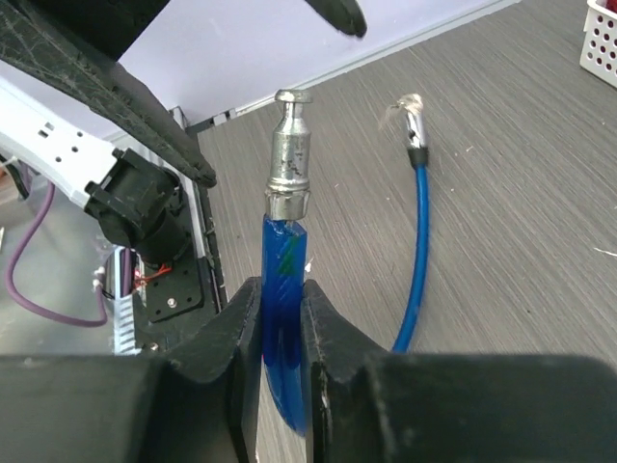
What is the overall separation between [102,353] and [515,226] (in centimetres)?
47.7

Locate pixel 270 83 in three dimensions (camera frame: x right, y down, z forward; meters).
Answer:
(-0.069, -0.266, 0.750)

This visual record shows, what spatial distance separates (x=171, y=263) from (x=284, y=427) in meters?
0.239

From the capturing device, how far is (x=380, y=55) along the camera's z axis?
69.2cm

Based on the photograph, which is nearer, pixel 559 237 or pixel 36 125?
pixel 36 125

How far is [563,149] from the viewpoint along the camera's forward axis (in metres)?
0.483

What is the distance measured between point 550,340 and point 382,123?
0.338 m

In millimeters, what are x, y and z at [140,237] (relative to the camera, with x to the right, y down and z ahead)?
(-183, 7, 443)

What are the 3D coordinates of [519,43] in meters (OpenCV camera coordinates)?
(0.298, -0.266, 0.606)

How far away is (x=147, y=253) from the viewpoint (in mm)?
482

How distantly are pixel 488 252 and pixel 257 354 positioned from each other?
381 mm

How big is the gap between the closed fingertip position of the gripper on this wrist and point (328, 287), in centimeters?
30.8

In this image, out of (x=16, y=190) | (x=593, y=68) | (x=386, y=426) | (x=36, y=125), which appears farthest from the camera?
(x=16, y=190)

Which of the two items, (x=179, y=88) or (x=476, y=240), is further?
(x=179, y=88)

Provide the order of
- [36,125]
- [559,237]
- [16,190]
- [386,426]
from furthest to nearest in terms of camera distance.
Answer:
[16,190], [559,237], [36,125], [386,426]

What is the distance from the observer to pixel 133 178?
422 mm

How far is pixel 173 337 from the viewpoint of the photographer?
1.501ft

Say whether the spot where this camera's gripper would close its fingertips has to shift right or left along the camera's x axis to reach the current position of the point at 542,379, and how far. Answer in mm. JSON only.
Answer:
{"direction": "right", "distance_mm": 29}

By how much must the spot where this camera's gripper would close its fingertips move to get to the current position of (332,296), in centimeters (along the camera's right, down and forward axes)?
(3.5, 4.9, 29.7)

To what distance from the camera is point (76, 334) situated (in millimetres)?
494

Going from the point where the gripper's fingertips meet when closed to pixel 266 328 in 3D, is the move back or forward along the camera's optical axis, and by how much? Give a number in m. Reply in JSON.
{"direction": "back", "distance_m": 0.029}

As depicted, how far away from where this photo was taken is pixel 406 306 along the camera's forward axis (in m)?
0.419

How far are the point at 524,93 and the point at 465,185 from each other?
17.1cm

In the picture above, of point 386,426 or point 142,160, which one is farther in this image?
point 142,160

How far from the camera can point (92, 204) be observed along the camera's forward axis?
0.405 m

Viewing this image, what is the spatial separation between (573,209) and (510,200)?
0.059 metres

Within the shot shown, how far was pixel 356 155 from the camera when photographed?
557 mm
